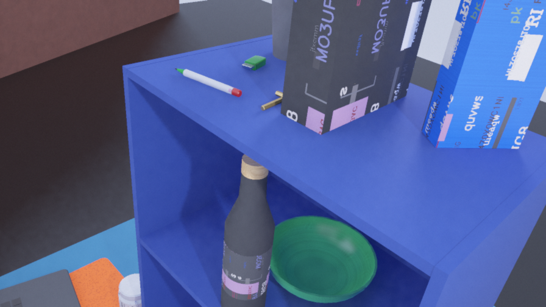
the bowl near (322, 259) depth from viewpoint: 702 millimetres
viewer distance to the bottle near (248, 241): 526 millimetres
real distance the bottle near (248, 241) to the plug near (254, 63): 227 millimetres
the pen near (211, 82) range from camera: 538 millimetres
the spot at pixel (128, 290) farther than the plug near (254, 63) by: 265 millimetres
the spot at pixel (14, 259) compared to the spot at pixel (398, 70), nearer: the spot at pixel (398, 70)
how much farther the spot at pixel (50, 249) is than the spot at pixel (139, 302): 1277 millimetres
